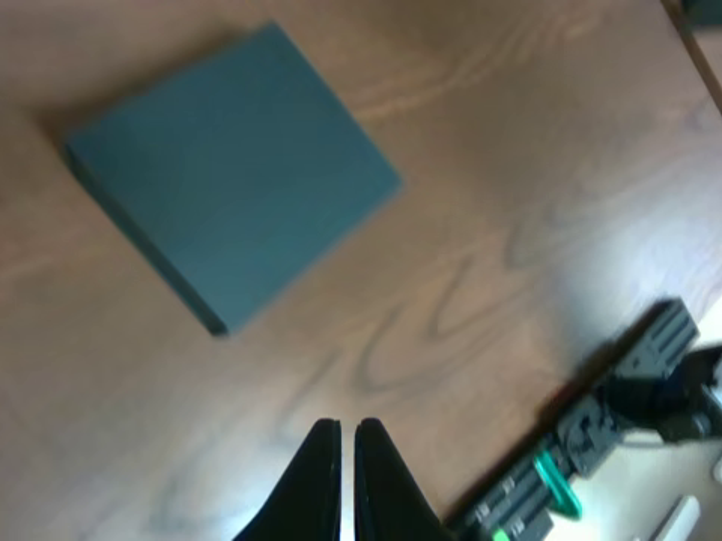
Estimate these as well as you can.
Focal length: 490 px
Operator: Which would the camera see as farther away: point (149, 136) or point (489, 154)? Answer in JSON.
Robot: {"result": "point (489, 154)"}
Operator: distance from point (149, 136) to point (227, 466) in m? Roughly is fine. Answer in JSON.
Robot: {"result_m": 0.28}
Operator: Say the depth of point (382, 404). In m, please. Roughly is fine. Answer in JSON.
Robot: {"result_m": 0.48}
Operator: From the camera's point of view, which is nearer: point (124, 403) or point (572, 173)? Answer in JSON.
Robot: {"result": "point (124, 403)"}
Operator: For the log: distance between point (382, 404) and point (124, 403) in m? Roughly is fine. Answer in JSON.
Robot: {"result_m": 0.23}
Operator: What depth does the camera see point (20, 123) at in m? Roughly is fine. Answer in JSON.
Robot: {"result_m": 0.39}
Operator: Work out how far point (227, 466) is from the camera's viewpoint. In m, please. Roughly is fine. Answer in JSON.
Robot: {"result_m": 0.41}
